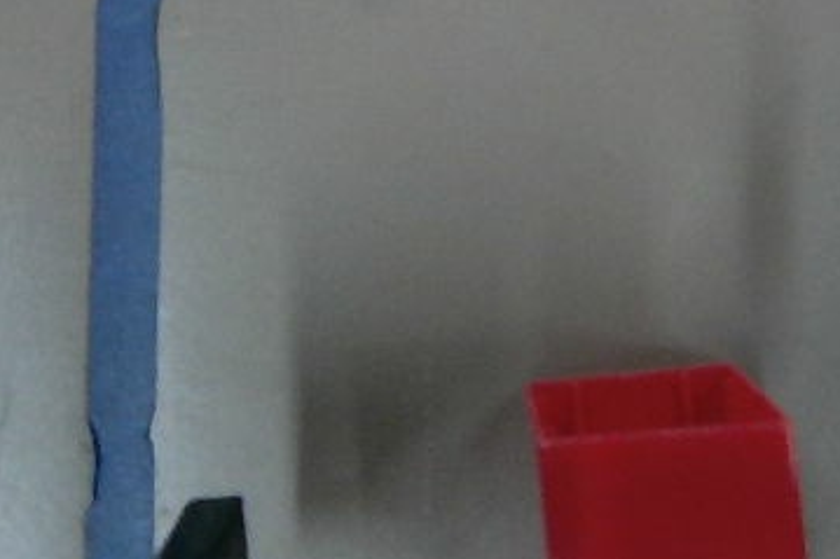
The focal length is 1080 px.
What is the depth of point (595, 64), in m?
0.163
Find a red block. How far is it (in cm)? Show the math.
Pixel: (668, 475)
Opposite edges: (548, 547), (802, 521)
Apparent size = sqrt((802 - 548)^2 + (547 - 521)^2) = 255 px
Actual size ≈ 3.1 cm
Depth = focal length * actual size / apparent size = 1080 * 3.1 / 255 = 13.1 cm
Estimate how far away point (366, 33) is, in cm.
16.2
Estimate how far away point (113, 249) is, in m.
0.161
